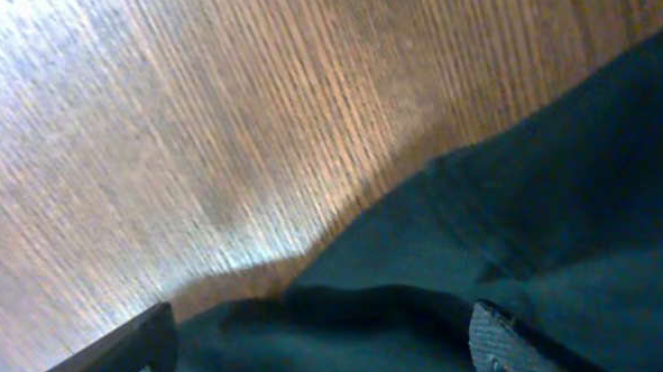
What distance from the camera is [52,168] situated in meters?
0.107

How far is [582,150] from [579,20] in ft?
0.111

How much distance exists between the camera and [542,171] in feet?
0.337

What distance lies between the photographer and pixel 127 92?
3.93 inches

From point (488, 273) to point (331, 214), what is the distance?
0.051 m

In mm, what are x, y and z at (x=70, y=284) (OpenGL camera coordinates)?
(-88, -33, -119)

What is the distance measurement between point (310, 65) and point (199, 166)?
0.043 meters

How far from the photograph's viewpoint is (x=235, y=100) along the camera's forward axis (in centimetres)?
10.1

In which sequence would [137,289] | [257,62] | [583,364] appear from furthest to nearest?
1. [137,289]
2. [257,62]
3. [583,364]

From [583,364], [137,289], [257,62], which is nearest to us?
[583,364]

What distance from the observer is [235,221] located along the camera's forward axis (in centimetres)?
11.2

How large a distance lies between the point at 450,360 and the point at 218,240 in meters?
0.085

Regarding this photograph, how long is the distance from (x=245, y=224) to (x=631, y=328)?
126 mm

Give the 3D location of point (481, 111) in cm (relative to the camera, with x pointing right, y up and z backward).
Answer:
(4.2, 2.1, -10.1)

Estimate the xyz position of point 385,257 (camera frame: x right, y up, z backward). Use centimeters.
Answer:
(1.6, -2.2, -11.1)

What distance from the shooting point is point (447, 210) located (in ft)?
0.350

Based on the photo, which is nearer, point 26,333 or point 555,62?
point 555,62

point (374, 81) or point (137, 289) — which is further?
point (137, 289)

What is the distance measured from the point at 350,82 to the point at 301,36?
0.057ft

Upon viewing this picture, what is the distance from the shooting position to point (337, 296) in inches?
4.60

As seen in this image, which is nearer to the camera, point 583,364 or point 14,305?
point 583,364

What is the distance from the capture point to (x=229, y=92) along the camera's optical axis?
10.0 centimetres

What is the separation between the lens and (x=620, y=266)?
0.107 meters
